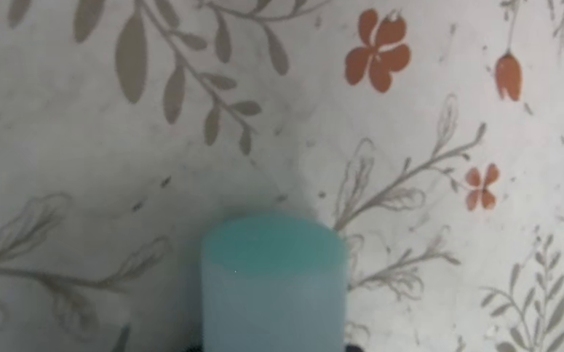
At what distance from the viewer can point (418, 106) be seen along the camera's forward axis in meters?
0.111

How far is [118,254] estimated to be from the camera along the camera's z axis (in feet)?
0.300

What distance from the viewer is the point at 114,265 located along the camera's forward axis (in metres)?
0.091

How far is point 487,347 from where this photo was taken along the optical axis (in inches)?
5.49

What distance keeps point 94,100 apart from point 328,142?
0.155 feet

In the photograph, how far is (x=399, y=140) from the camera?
11.1cm

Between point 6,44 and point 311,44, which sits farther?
point 311,44

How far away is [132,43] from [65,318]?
1.86 inches

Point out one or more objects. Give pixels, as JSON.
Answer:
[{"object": "pale blue shovel handle", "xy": [271, 293]}]

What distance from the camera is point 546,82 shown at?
126mm

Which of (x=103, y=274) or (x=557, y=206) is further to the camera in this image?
(x=557, y=206)

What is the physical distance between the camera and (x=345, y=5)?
0.318ft

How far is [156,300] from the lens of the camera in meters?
0.097

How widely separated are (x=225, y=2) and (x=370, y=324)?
0.250ft

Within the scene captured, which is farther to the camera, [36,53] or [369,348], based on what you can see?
[369,348]

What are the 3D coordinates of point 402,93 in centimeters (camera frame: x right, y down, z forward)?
(2.7, -1.8, 10.8)

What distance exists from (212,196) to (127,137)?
0.020 metres

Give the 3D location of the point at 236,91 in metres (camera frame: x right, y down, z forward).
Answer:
(-0.009, -0.016, 0.092)
